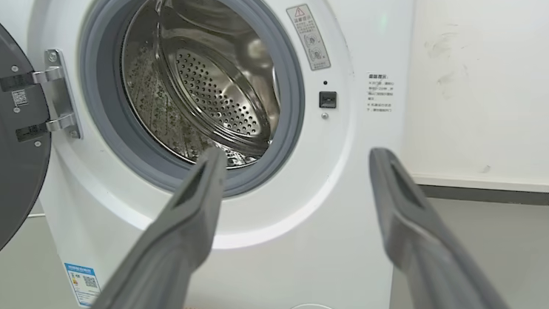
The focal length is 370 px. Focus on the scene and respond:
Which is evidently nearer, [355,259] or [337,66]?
[337,66]

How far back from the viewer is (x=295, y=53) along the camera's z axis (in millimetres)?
459

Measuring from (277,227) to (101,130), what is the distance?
0.317 m

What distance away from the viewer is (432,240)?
0.076 metres

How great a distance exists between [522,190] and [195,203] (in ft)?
3.892

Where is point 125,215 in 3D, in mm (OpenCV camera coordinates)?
(-252, 101, 631)

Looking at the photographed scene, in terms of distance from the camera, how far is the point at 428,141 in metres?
1.038

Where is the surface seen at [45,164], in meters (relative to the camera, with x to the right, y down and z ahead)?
(-0.351, 0.015, 0.571)

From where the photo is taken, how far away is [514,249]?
88.1 centimetres

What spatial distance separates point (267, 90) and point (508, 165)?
2.359ft

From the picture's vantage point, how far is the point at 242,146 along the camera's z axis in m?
0.966

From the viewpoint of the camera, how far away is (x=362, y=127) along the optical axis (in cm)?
45.0

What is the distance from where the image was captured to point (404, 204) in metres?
0.085

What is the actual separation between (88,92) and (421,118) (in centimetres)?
83.5

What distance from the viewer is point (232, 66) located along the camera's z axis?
890 millimetres

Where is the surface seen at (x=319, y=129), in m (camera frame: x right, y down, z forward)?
(0.059, -0.035, 0.488)

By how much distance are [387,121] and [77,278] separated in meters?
0.668

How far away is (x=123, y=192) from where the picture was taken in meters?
0.628

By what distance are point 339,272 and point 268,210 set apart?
144 millimetres

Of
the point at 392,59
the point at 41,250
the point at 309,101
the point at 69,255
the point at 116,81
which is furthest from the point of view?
the point at 41,250

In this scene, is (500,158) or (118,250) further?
(500,158)

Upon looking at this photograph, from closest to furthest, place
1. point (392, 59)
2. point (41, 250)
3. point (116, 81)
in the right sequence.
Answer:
point (392, 59), point (116, 81), point (41, 250)

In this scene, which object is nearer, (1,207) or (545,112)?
(1,207)
